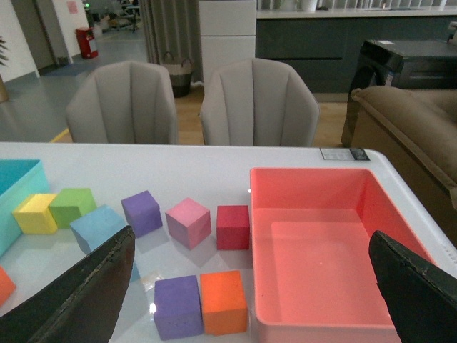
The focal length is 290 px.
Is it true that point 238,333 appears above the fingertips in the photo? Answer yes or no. No.
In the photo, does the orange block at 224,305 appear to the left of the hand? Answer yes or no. Yes.
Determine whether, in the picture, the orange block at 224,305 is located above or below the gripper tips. The orange block at 224,305 appears below the gripper tips in the picture.
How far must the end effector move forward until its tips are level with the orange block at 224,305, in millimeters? I'd say 167mm.
